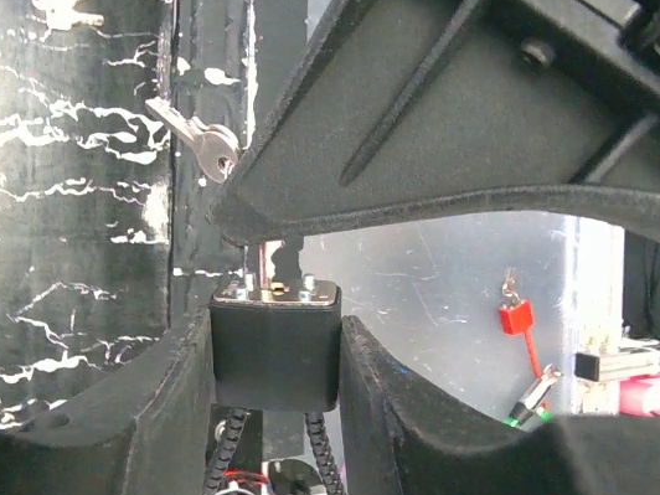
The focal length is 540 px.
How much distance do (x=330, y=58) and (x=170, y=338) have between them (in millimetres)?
71

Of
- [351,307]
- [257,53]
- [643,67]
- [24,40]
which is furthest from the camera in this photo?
[351,307]

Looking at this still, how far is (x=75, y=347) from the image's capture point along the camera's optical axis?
1.282 feet

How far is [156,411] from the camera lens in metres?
0.078

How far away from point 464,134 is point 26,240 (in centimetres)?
36.1

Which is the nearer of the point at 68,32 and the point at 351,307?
the point at 68,32

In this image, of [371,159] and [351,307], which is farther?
[351,307]

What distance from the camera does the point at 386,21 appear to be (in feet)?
0.379

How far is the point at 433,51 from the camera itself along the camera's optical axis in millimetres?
107

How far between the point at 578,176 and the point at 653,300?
0.892 meters

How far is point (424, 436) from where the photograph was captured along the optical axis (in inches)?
2.61

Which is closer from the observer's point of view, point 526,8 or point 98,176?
point 526,8

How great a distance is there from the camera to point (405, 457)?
6.4cm

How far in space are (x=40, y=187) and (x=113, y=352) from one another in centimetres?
13.7

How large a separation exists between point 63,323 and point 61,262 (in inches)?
1.81

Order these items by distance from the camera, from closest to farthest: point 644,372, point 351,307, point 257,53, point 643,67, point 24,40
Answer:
point 643,67 → point 24,40 → point 257,53 → point 351,307 → point 644,372

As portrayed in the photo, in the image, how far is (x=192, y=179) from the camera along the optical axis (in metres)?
0.441

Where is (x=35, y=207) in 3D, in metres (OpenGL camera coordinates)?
(-0.217, 0.029, -0.377)

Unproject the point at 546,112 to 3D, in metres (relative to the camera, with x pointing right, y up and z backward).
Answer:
(0.043, 0.027, -0.111)

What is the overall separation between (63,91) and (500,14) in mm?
372

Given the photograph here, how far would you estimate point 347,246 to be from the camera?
1.691 ft

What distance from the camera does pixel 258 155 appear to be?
0.125 metres

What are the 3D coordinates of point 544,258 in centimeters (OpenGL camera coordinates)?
(25.1, -1.4, -65.6)
